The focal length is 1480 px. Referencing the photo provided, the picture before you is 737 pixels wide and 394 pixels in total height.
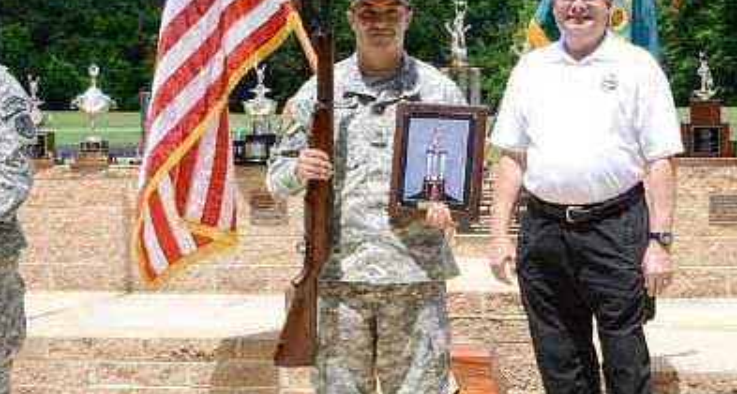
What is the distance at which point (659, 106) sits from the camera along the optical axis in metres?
4.34

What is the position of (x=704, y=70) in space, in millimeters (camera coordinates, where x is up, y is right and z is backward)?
(1283, 3403, -14971)

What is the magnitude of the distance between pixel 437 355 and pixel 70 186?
6788 millimetres

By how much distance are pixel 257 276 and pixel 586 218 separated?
6523 millimetres

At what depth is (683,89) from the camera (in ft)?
165

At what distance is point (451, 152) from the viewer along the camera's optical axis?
14.2 feet

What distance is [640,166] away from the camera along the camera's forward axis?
4.43 m

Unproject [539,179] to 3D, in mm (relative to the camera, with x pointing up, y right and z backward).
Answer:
(53, 511, -4425)

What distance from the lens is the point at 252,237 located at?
1075 centimetres

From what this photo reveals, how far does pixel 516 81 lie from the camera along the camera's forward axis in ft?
14.8

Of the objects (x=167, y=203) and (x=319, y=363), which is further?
(x=167, y=203)

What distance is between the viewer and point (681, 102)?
4843cm

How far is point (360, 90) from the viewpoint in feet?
14.4

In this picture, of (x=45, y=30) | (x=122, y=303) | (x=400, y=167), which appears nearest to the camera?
(x=400, y=167)

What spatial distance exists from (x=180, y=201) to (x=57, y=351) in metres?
0.80

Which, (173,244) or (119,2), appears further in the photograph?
(119,2)

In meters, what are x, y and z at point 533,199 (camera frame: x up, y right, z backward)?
(-0.01, 0.50, -4.51)

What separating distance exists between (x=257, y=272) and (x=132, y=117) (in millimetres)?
29079

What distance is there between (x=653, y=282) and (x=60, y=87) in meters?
46.7

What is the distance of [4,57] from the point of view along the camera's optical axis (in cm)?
4976

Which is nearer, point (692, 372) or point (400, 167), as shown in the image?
point (400, 167)

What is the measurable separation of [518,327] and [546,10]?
154cm

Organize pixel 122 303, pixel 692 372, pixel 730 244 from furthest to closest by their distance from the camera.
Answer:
1. pixel 730 244
2. pixel 122 303
3. pixel 692 372
